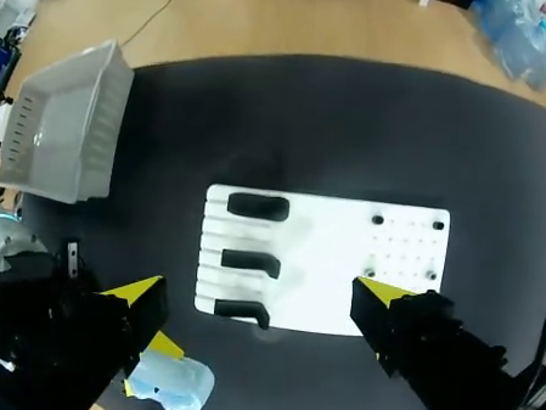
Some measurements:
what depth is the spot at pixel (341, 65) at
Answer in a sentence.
In this image, the depth of the spot at pixel (341, 65) is roughly 293 millimetres.

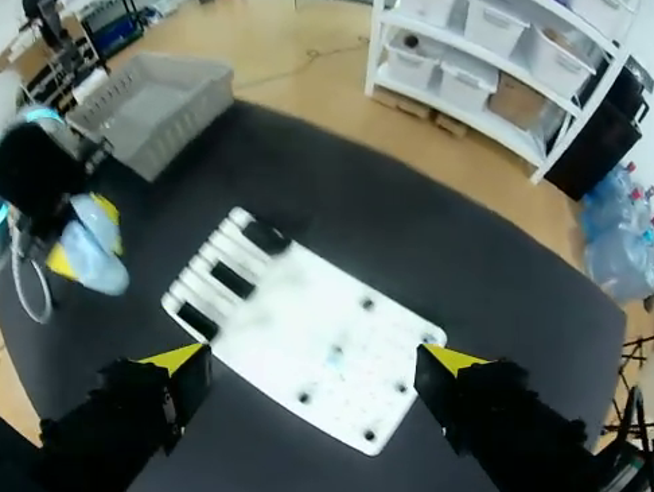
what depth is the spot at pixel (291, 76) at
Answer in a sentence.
In this image, the depth of the spot at pixel (291, 76) is roughly 1649 millimetres.

